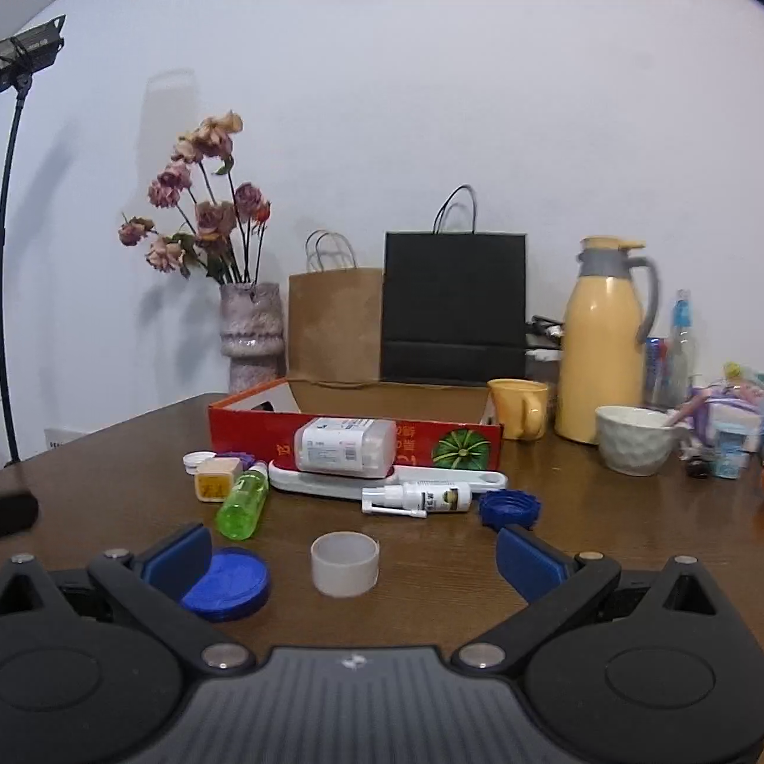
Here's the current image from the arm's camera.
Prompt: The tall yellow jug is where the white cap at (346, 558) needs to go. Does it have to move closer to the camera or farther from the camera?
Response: farther

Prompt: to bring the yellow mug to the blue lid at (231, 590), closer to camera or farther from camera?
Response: closer

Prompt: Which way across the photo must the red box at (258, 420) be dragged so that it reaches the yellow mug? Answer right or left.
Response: right

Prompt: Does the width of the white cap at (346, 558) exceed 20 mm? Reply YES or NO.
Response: YES

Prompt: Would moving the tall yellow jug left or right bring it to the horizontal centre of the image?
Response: left

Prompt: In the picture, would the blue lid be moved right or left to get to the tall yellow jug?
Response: right

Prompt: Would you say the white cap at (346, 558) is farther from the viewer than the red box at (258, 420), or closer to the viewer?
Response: closer

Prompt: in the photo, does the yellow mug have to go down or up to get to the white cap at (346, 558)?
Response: down

